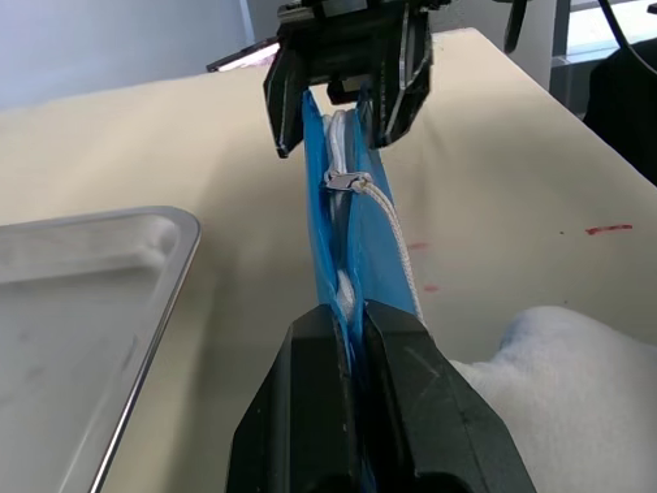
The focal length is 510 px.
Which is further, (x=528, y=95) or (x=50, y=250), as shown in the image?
(x=528, y=95)

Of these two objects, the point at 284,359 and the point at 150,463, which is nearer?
the point at 284,359

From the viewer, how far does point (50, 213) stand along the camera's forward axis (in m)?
0.37

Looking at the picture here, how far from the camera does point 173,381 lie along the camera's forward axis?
201 millimetres

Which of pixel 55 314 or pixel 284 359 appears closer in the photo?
pixel 284 359

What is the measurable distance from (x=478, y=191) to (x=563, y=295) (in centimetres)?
9.9

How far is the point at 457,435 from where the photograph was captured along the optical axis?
63mm

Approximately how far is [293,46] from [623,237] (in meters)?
0.17

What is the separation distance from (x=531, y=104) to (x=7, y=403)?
15.19 inches

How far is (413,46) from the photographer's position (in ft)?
0.71

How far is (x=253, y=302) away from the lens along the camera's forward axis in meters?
0.24

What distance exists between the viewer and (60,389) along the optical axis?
20.9cm

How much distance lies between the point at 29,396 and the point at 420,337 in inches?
7.89

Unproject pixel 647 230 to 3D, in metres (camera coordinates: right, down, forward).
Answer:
(0.145, -0.007, 0.240)

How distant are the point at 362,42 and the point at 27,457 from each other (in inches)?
8.71

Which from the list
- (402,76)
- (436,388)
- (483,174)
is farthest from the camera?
(483,174)

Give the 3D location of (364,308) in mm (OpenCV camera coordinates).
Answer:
(6, 11, 89)

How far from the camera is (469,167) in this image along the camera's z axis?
323 millimetres

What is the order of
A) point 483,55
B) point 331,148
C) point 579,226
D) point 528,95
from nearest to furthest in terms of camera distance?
point 331,148, point 579,226, point 528,95, point 483,55

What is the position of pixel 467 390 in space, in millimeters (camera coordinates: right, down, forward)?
(19, 19, 69)

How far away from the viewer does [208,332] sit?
8.84 inches

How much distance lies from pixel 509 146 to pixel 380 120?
0.584 ft

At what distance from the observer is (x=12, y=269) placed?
0.991ft
